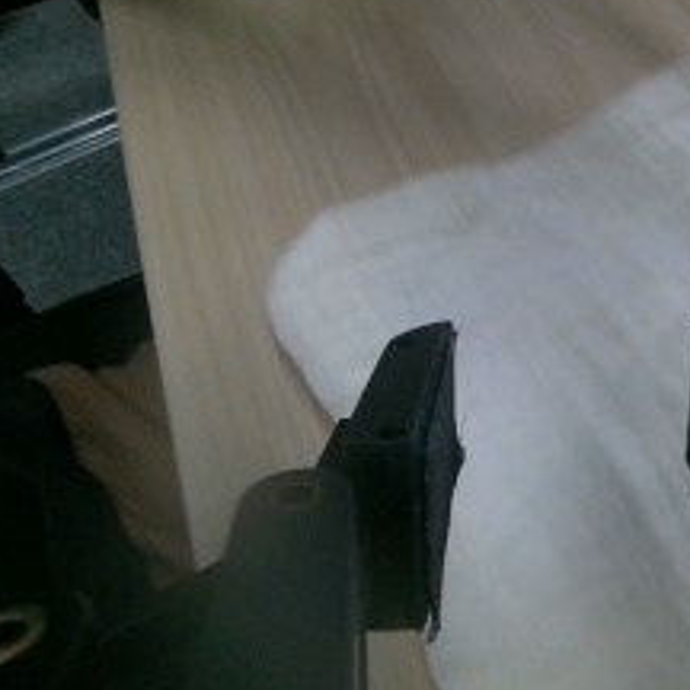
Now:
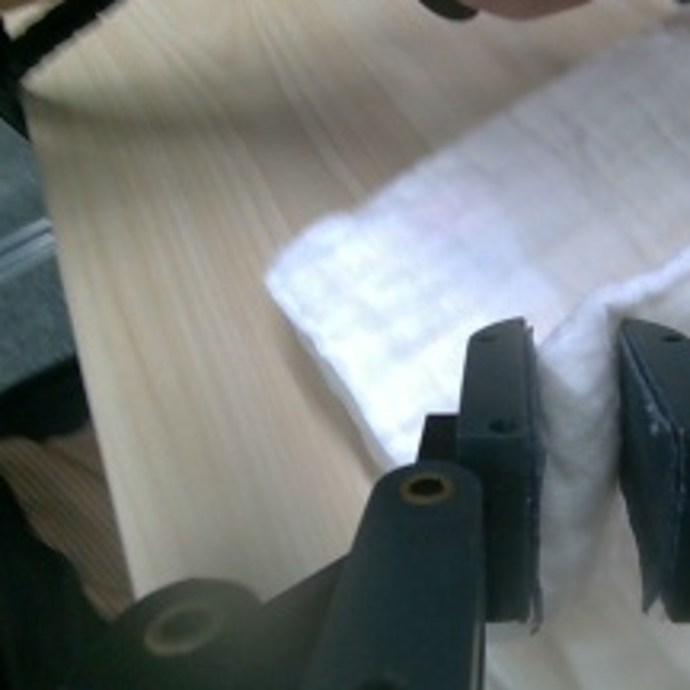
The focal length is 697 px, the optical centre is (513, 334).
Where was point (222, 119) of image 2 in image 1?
[290, 96]
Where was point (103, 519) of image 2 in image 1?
[144, 454]
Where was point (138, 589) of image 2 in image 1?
[184, 553]
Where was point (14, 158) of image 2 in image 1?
[67, 46]
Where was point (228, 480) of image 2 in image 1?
[271, 464]
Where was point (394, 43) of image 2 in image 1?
[465, 37]
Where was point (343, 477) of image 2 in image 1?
hidden
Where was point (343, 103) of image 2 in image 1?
[409, 96]
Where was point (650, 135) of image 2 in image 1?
out of view
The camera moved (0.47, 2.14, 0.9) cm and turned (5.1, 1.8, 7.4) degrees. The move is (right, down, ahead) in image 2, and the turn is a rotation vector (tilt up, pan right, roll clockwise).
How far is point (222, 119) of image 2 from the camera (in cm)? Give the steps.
Same point in image 1: (290, 96)
Lens distortion: small
With the camera's turn undone = (290, 96) rotated by (-5.1, -1.8, -7.4) degrees = (247, 192)
Disparity in y = 192 - 119 = 73 px
Pixels from centre = 192 - 334 = -142 px
Depth = (focal length * move down - pixels from centre * move ahead) / disparity = (697 * 2.14 - (-142) * 0.9) / 73 = (1491.58 - (-127.8)) / 73 = 1619.38 / 73 = 22.2 cm
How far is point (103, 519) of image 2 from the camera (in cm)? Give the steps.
Same point in image 1: (144, 454)
Lens distortion: small
With the camera's turn undone = (144, 454) rotated by (-5.1, -1.8, -7.4) degrees = (130, 572)
Disparity in y = 572 - 519 = 53 px
Pixels from centre = 572 - 334 = 238 px
Depth = (focal length * move down - pixels from centre * move ahead) / disparity = (697 * 2.14 - 238 * 0.9) / 53 = (1491.58 - 214.2) / 53 = 1277.38 / 53 = 24.1 cm
